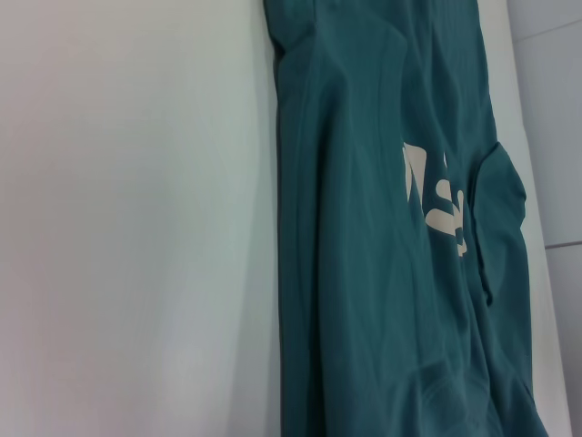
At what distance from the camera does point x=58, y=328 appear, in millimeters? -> 119
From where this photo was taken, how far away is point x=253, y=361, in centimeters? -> 17.6
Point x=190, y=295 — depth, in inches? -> 6.2
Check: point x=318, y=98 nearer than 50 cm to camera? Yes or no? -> yes
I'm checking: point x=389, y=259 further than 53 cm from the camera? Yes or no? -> no
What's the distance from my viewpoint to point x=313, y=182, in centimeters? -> 21.2
